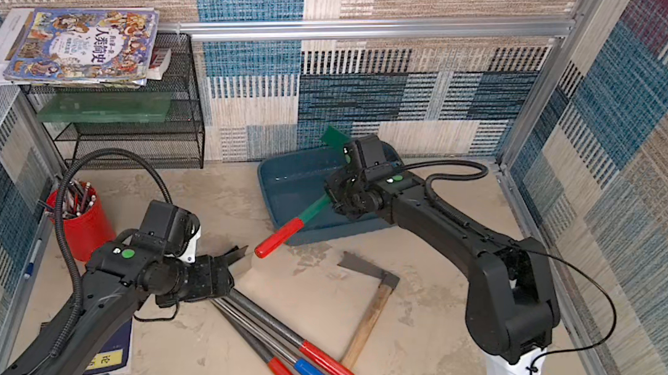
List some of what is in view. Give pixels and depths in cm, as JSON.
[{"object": "green tray on shelf", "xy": [61, 106], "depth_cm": 101.0}, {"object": "wooden handle dark hoe", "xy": [388, 281], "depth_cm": 98.2}]
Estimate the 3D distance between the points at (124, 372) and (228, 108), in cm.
63.9
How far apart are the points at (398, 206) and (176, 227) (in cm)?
32.7
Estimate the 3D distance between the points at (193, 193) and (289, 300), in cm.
38.1
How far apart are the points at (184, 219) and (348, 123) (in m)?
0.660
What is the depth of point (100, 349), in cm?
51.5
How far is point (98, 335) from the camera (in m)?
0.506
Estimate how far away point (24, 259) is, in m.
1.109
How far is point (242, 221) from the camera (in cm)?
112.6
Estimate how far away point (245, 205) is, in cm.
114.5
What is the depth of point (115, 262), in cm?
55.9
